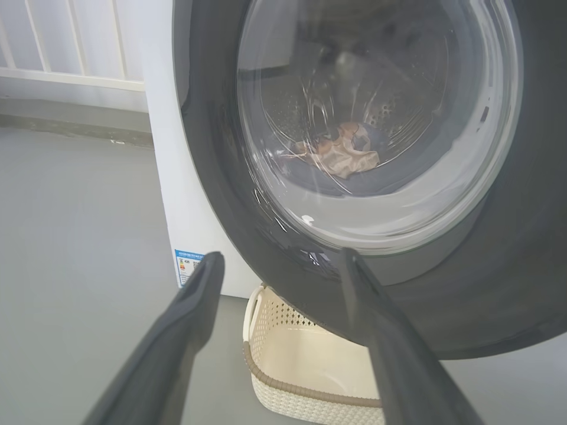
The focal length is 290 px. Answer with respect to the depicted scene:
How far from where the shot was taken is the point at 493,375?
21.99 inches

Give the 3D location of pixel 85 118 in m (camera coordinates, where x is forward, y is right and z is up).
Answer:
(1.324, -0.893, 0.424)

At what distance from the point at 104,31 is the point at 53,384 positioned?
4.183 feet

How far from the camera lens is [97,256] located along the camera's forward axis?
739mm

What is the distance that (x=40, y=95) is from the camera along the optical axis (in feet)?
4.62

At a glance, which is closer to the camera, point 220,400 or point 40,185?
point 220,400

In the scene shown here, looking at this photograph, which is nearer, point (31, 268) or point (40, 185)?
point (31, 268)

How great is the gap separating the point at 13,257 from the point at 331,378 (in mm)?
814

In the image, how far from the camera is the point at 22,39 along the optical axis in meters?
1.21

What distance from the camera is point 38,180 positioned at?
101.2cm

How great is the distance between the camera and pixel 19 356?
505 mm

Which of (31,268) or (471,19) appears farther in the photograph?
(31,268)

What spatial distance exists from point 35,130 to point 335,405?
1.68m

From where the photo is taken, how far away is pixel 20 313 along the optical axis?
1.900ft

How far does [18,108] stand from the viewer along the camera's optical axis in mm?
1341

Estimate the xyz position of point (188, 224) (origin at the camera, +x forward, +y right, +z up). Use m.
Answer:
(0.548, -0.177, -0.023)

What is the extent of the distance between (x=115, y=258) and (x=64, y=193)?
0.41 metres
